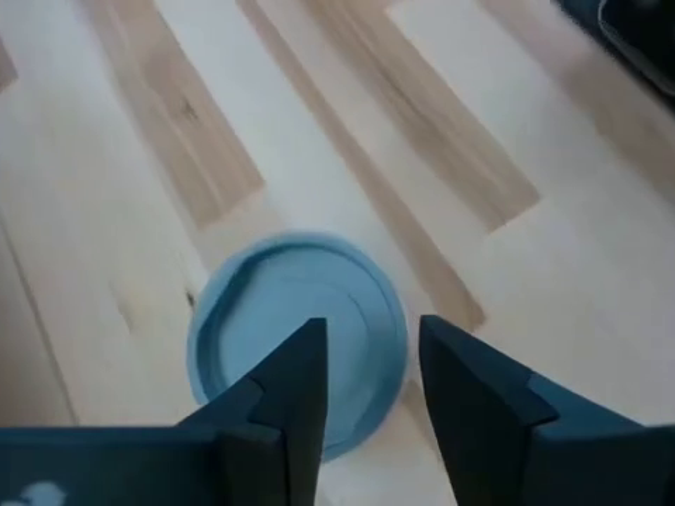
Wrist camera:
### Please tell me the depth of point (650, 356) as seen from the camera.
A: 15.4 centimeters
B: 8.8 centimeters
C: 27.2 centimeters
D: 5.0 centimeters
A

### Relative to the camera, is point (58, 100) farther off than point (266, 319)?
A: No
B: Yes
B

### Along the viewing direction, how far away is point (560, 155)?
A: 17.5 centimeters
B: 64.7 centimeters
C: 33.6 centimeters
A

### 10 centimeters — is point (123, 45) closer than that to the camera?
A: Yes
B: No
B

### What depth does the camera see point (110, 21) at?
A: 24.7 centimeters
B: 14.2 centimeters
C: 8.2 centimeters
A

